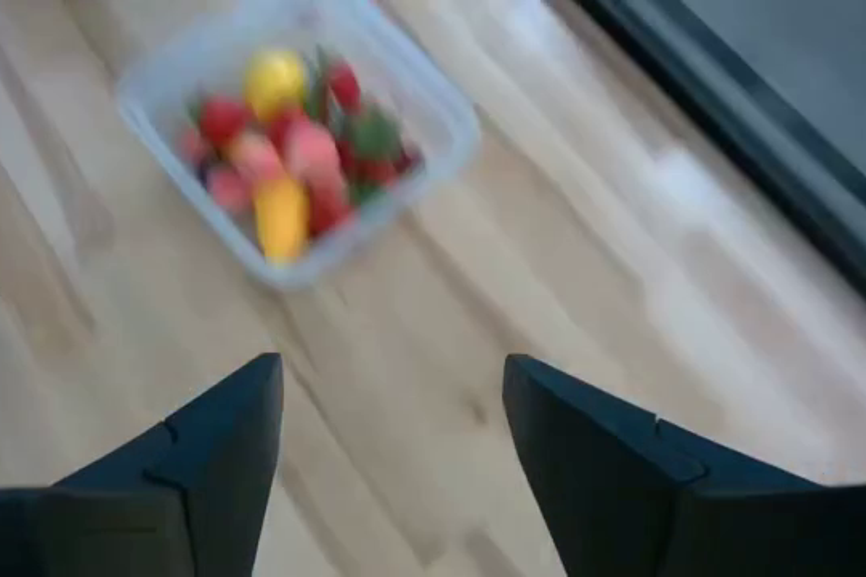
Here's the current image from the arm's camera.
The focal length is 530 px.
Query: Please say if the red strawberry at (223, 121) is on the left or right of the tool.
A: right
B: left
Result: B
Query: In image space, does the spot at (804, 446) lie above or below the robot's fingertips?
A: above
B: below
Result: B
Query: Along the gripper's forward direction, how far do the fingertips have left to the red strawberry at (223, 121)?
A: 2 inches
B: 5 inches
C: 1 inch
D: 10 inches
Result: D
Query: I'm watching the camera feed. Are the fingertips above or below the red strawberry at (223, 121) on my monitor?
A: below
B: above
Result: A
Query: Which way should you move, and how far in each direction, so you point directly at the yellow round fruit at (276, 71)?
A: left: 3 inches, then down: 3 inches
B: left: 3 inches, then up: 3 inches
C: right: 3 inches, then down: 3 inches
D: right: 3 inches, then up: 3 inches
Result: B
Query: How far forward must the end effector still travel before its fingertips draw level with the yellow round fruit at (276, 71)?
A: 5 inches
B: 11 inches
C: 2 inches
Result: B
